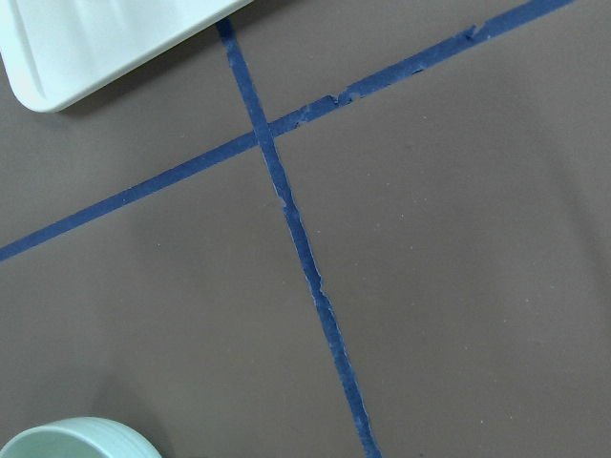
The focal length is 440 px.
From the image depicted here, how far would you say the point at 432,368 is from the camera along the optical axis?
0.25 metres

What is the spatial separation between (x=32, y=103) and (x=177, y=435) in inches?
10.20

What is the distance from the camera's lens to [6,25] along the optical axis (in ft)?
1.07

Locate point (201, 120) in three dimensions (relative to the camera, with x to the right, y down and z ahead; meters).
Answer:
(-0.069, -0.071, 0.291)

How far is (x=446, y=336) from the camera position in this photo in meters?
0.25

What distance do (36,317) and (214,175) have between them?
7.49 inches

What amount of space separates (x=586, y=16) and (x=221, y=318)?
0.27 m

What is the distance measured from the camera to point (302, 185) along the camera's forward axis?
27.3cm

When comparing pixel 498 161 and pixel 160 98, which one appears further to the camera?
pixel 160 98

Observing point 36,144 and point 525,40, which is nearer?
point 525,40

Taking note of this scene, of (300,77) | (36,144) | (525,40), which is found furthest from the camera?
(36,144)

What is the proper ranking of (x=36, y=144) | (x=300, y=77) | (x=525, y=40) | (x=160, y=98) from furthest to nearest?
(x=36, y=144) → (x=160, y=98) → (x=300, y=77) → (x=525, y=40)

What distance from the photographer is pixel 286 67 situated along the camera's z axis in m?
0.27

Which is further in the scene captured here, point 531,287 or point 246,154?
point 246,154

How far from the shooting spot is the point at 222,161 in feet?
0.95

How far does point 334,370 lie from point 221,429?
0.09 metres

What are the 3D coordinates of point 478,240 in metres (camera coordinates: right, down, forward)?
(0.095, 0.007, 0.244)

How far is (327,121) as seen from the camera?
266 mm

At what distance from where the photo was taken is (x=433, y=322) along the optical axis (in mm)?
253

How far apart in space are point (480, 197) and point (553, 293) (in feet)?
0.21

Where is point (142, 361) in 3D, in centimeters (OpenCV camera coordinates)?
(-11.7, 9.6, 31.6)

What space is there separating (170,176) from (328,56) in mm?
131

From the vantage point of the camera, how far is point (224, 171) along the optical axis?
0.29 m
